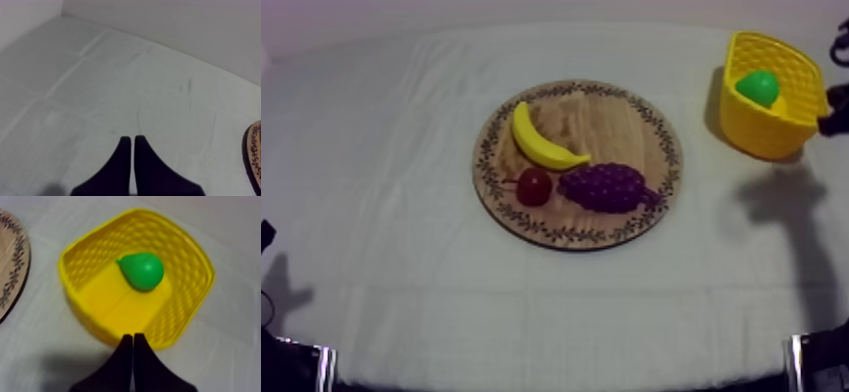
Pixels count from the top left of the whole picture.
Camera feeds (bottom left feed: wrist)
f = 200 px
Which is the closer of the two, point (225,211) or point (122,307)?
point (122,307)
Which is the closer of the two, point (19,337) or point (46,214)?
point (19,337)
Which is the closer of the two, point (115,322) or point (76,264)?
point (76,264)
